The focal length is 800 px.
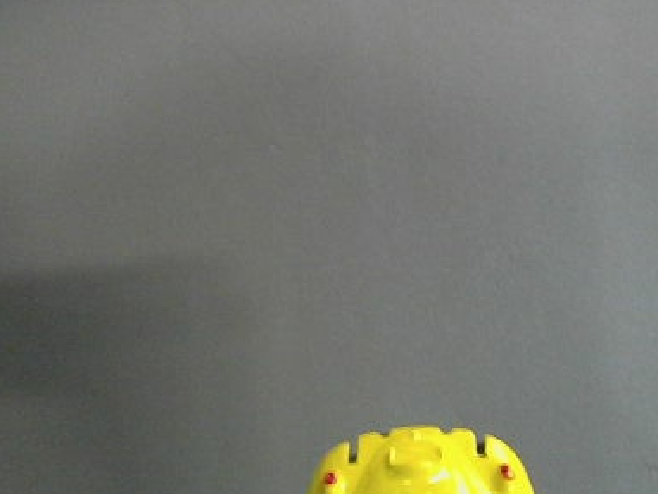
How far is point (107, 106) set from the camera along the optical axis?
287 mm

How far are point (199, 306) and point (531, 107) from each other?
0.138 m

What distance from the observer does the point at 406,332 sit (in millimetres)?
288

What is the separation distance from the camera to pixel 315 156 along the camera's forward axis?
28.5 cm

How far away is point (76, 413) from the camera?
0.294m

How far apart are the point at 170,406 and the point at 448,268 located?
0.369ft

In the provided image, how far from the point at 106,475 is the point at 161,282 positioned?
74 millimetres

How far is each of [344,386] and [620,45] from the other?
0.157 m

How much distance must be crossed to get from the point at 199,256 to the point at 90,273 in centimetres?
4.0

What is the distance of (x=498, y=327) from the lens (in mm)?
287

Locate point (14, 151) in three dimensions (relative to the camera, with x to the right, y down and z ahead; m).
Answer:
(-0.112, -0.034, 0.289)

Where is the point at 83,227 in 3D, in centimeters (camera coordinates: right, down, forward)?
(-8.8, -0.7, 29.0)

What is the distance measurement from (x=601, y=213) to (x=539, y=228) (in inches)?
0.90

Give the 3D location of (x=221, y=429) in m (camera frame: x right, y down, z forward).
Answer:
(-0.039, 0.066, 0.292)

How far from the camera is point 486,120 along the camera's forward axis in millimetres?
282

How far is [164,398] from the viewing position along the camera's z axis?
292 millimetres

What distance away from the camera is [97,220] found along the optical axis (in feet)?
0.950

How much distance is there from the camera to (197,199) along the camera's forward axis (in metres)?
0.288
